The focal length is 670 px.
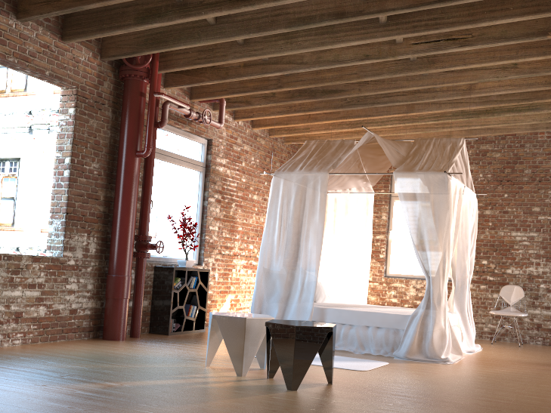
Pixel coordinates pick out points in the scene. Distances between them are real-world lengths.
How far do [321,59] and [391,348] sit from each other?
3363mm

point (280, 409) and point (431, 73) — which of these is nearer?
point (280, 409)

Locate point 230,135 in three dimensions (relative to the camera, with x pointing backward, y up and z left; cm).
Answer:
(-1003, 106, 67)

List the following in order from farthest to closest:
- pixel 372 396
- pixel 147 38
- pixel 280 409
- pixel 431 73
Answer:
pixel 431 73 → pixel 147 38 → pixel 372 396 → pixel 280 409

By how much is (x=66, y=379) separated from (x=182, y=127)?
4.66 meters

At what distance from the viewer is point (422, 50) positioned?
708 centimetres

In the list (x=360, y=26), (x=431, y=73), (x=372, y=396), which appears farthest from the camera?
(x=431, y=73)

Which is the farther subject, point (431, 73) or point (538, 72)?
point (431, 73)

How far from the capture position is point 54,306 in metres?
6.91

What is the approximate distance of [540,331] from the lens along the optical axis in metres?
10.0

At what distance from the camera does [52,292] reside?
6893 millimetres

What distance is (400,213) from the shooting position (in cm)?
1134

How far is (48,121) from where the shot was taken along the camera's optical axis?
2174 cm

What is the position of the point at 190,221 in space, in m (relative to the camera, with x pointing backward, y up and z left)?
(-8.84, -0.20, 1.11)

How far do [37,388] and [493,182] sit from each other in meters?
8.14

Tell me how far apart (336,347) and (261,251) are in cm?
153

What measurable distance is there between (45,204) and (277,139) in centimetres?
1252

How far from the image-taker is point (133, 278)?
8049mm

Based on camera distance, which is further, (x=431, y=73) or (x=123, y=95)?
(x=431, y=73)

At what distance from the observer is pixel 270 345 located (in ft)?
18.0

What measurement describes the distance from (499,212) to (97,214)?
633 cm

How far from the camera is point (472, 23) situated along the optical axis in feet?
20.6

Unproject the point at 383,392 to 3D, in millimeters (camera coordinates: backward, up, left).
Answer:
(-5094, -1449, -846)
